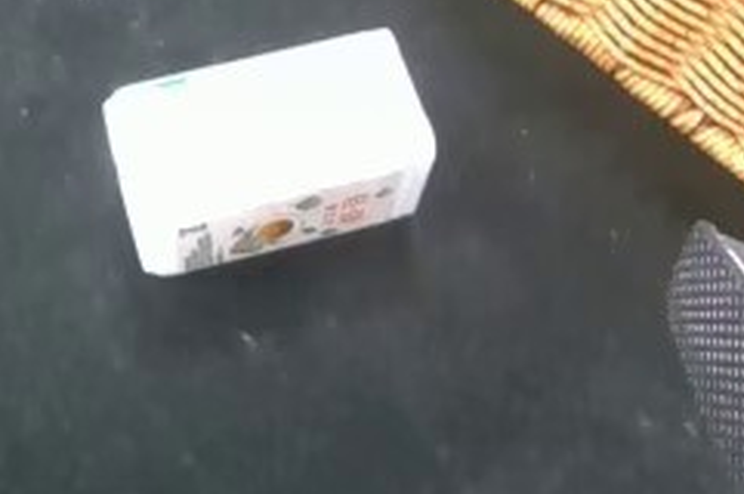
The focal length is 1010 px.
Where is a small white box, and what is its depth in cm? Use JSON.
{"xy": [276, 146], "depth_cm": 26.0}
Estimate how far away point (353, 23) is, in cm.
32.2
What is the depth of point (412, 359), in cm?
28.1
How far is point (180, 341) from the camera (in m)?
0.280
